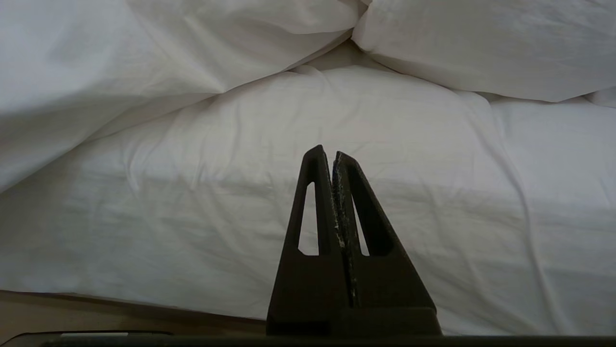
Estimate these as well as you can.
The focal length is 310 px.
Could you check if the surface at x=265, y=80 is closer to the camera than 0.7 m? Return JSON. Answer: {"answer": true}
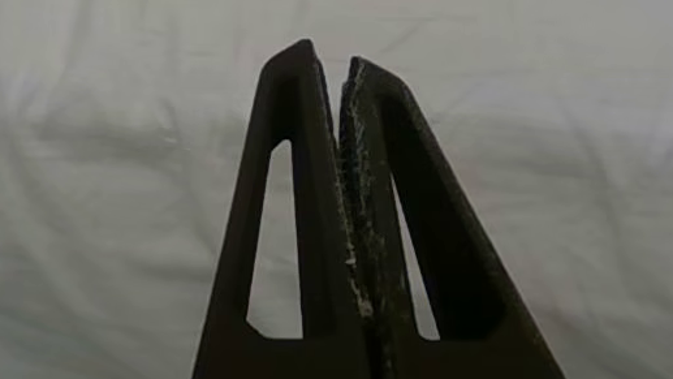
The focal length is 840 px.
Could you check if the surface at x=475, y=55 is closer to the camera than 0.2 m? Return JSON. Answer: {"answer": false}
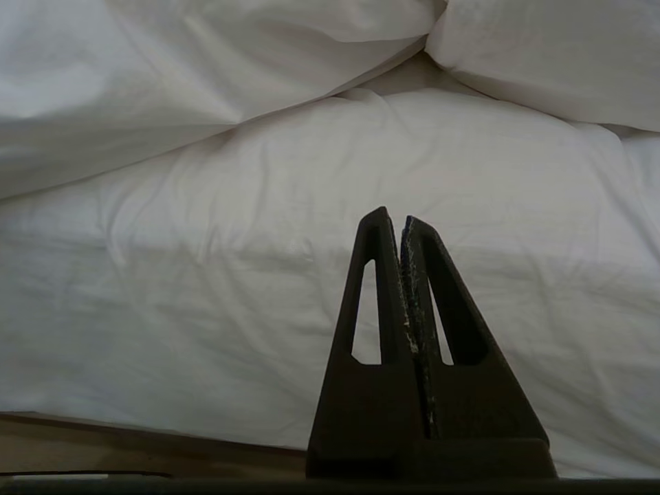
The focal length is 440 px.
Could you check if the surface at x=66, y=350 is closer to the camera than 0.3 m? Return JSON. Answer: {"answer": false}
